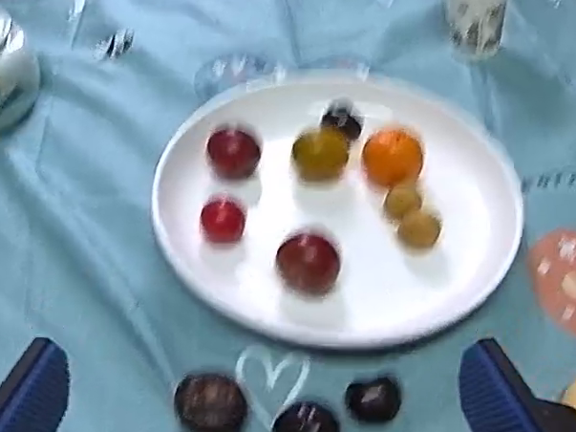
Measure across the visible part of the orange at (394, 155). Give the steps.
True size ≈ 4.5 cm
Edges: (362, 166), (421, 146)
Size in the image = √((421 - 362)² + (166 - 146)²) = 62 px
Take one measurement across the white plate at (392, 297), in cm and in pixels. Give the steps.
True size ≈ 25.2 cm
Edges: (152, 210), (522, 210)
Size in the image = 522 - 152 = 370 px
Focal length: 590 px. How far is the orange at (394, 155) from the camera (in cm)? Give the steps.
Depth = focal length · true size / size in the image = 590 · 4.5 / 62 = 42.8 cm
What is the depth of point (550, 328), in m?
0.343
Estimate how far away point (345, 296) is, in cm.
36.4
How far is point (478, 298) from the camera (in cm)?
32.3
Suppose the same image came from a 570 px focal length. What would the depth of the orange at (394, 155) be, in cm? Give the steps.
Depth = focal length · true size / size in the image = 570 · 4.5 / 62 = 41.4 cm
